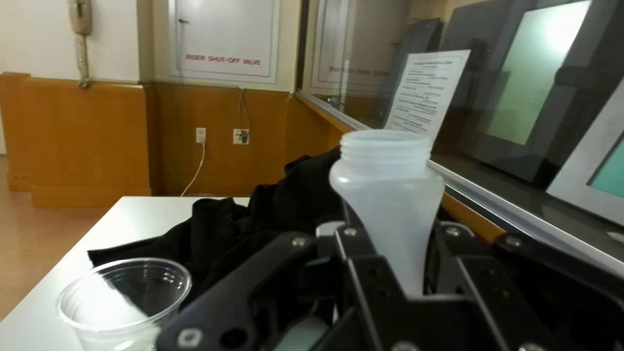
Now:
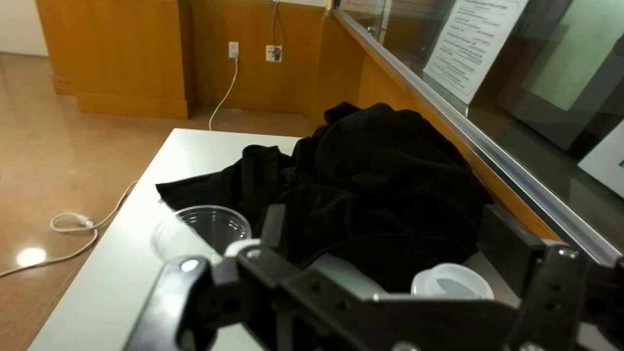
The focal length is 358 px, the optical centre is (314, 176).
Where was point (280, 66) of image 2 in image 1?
[247, 148]
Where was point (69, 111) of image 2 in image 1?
[23, 207]
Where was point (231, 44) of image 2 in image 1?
[198, 129]
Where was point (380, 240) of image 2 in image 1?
hidden
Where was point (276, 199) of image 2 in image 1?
[227, 251]
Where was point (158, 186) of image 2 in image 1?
[90, 253]
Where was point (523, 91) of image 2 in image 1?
[479, 135]
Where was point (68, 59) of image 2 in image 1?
[26, 153]
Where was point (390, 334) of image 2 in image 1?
on the gripper
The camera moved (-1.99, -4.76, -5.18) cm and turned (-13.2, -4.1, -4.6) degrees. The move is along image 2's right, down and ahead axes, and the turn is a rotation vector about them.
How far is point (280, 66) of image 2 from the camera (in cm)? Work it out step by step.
Match in image 1: (247, 148)
Lens distortion: small
With the camera's turn undone = (247, 148) rotated by (13.2, 4.1, 4.6) degrees = (277, 58)
Parallax in y = 58 − 66 = -8 px, too small to triangulate
Depth by eye ≈ 307.1 cm
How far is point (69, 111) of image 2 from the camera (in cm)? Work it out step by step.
Match in image 1: (23, 207)
Lens distortion: small
With the camera's turn undone = (23, 207) rotated by (13.2, 4.1, 4.6) degrees = (61, 103)
Parallax in x = 61 − 69 = -8 px, too small to triangulate
Depth by eye ≈ 261.5 cm
